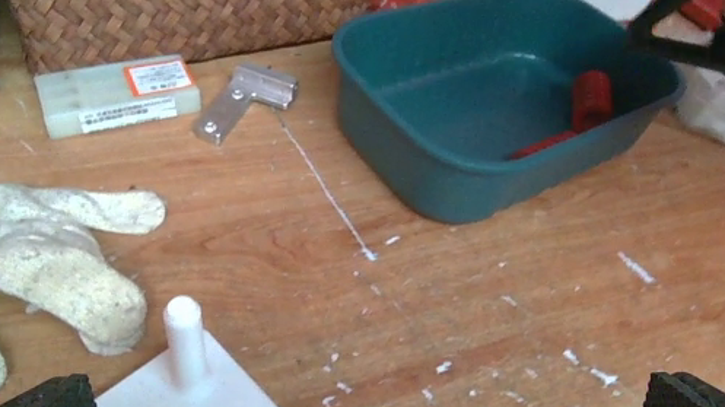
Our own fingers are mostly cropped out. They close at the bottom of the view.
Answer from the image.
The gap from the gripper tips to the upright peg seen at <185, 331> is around 14 centimetres.
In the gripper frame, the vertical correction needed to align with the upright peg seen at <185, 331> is 6 centimetres down.
